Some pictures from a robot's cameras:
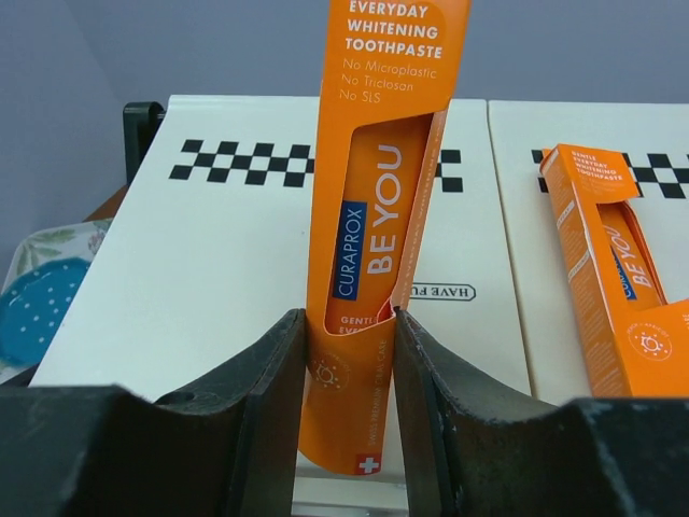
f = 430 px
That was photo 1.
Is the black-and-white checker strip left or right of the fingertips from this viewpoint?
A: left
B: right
A
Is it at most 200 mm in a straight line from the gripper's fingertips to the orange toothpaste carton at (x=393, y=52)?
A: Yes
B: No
A
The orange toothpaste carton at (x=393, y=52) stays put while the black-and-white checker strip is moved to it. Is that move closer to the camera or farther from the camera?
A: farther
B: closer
B
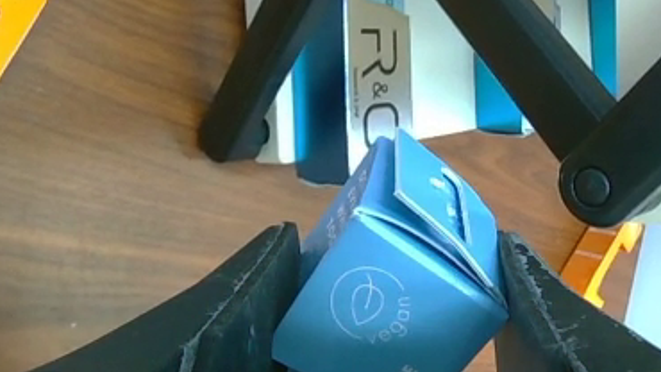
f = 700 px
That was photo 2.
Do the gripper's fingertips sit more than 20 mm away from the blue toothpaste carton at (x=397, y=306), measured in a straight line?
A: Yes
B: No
A
